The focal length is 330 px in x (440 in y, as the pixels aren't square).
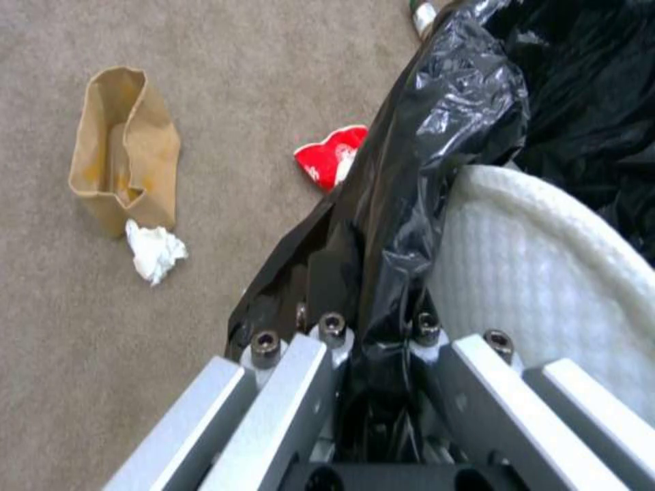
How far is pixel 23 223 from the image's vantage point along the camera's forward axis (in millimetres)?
408

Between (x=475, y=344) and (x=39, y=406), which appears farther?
(x=39, y=406)

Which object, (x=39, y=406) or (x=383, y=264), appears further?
(x=39, y=406)

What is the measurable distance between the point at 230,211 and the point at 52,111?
263mm

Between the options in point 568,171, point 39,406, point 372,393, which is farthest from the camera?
point 39,406

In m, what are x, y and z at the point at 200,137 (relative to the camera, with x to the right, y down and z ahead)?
(-0.201, -0.127, 0.533)

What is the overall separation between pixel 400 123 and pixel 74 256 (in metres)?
0.455

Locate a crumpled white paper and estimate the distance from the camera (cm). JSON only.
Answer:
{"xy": [154, 249], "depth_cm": 41.5}

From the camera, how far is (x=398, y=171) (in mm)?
106

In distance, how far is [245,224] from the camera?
1.666 feet

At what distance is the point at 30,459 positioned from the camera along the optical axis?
0.339 metres

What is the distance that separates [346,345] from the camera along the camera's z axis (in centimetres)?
9.5

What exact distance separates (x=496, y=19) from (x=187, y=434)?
158 millimetres

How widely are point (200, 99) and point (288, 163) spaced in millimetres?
165

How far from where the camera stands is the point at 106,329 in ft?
1.307

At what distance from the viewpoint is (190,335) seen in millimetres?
428

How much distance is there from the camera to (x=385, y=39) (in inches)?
31.27

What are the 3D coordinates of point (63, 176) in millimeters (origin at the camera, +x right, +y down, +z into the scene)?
(-351, -67, 442)
